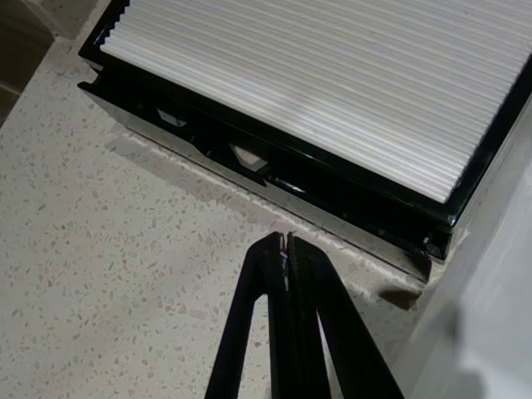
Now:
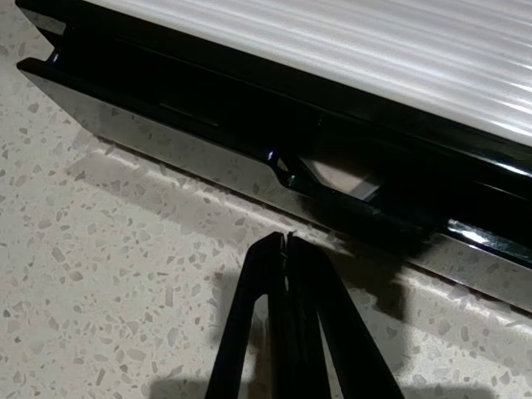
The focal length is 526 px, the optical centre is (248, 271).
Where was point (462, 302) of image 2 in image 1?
[316, 234]
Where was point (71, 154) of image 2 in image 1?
[109, 136]
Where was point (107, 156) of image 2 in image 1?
[130, 138]
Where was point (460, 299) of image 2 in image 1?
[316, 232]
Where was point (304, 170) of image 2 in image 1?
[214, 148]
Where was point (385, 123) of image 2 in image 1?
[239, 125]
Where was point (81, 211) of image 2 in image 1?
[111, 170]
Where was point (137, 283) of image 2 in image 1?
[138, 213]
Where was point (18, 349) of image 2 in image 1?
[67, 248]
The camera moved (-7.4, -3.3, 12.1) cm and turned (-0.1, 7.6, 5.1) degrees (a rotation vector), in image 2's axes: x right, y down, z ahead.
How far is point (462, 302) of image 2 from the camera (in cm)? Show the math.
Same point in image 1: (316, 234)
Lens distortion: small
Corrected for the turn = (316, 234) rotated by (0.1, -7.6, -5.1) degrees = (242, 231)
Disparity in x = 242 - 462 = -220 px
Pixels from centre = 242 - 248 = -6 px
Depth = (focal length * move right - pixels from centre * move ahead) / disparity = (526 * (-7.4) - (-6) * 12.1) / (-220) = (-3892.4 - (-72.6)) / (-220) = -3819.8 / (-220) = 17.4 cm
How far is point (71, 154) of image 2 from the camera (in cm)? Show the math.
Same point in image 1: (109, 136)
Lens distortion: small
Corrected for the turn = (109, 136) rotated by (0.1, -7.6, -5.1) degrees = (19, 145)
Disparity in x = 19 - 71 = -52 px
Pixels from centre = 19 - 248 = -229 px
Depth = (focal length * move right - pixels from centre * move ahead) / disparity = (526 * (-7.4) - (-229) * 12.1) / (-52) = (-3892.4 - (-2770.9)) / (-52) = -1121.5 / (-52) = 21.6 cm
